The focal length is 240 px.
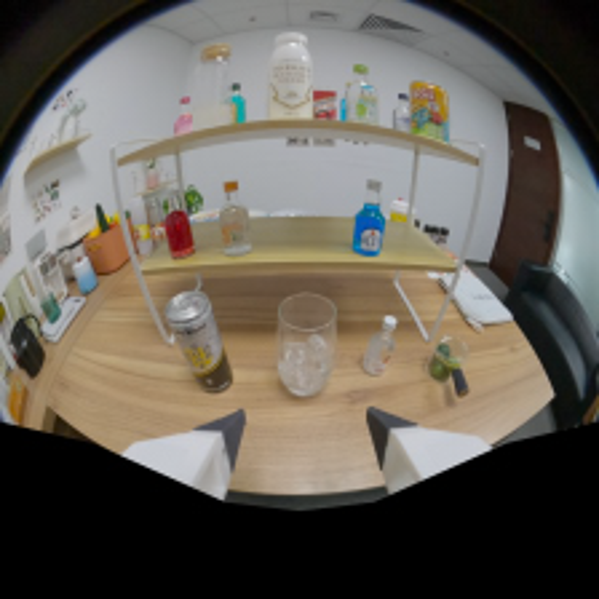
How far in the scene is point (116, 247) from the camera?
58.2 centimetres

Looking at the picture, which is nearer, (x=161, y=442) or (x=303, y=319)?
(x=161, y=442)

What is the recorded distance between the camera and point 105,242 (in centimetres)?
53.1

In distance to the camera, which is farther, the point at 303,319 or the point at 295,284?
the point at 295,284

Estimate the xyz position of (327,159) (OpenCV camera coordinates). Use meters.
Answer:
(0.237, -1.209, 1.714)

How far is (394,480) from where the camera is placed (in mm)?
70

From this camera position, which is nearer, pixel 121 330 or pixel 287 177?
pixel 121 330

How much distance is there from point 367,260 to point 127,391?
0.421 meters

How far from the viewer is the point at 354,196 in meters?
1.916

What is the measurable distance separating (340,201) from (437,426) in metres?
2.016

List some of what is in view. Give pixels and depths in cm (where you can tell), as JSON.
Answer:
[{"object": "wooden table", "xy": [121, 375], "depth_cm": 30.5}, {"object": "orange pot", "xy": [108, 247], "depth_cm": 54.8}, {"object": "red bottle", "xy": [177, 231], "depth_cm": 27.3}, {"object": "blue bottle", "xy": [370, 228], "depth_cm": 27.2}, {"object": "clear glass", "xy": [306, 346]}, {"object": "small clear bottle", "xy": [381, 346]}]

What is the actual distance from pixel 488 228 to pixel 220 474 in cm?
317.8

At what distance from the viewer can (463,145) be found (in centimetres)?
145.8

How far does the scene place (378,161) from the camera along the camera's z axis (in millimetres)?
1710

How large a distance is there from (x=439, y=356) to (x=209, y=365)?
321mm

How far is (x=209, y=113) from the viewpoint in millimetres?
182

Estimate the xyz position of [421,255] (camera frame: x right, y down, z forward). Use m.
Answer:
(0.180, -0.068, 0.309)

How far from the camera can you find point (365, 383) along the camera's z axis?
0.321 meters
